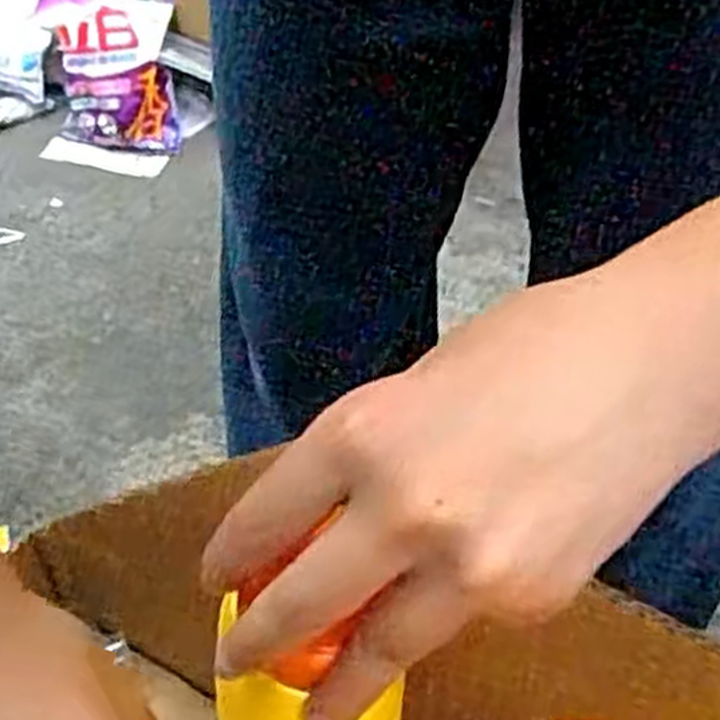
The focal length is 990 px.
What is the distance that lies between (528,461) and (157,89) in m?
1.509

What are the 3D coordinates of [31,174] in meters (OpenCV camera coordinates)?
(-0.554, -0.313, 1.610)

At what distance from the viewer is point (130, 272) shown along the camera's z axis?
4.523ft

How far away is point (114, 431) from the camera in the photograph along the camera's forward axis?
1200 millimetres

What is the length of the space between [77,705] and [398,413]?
0.148m

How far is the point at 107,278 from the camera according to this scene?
1.381 meters

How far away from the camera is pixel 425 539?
0.666 feet

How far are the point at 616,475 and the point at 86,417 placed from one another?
1.089m

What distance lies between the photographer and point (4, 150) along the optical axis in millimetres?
1651

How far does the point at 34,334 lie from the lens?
1.338 metres

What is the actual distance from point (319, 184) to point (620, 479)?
405 mm

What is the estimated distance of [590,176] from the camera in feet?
1.808

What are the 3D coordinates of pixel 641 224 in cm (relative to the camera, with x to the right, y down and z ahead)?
(14.4, -7.2, 54.3)

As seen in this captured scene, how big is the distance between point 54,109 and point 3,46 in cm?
15.9

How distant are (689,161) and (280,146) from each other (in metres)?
0.219

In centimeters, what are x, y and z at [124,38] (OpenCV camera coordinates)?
(-37.7, -51.3, 153.5)

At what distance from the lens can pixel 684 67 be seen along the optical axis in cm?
51.4

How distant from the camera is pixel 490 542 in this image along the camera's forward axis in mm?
202
